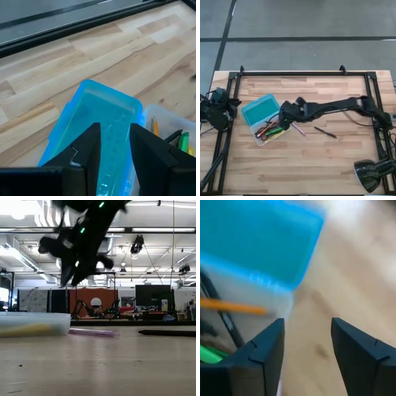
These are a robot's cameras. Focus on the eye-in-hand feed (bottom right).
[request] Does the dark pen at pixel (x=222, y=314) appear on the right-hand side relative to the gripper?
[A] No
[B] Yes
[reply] A
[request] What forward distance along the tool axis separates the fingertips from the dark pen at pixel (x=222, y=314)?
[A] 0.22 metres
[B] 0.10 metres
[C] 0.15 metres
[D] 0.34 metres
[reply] B
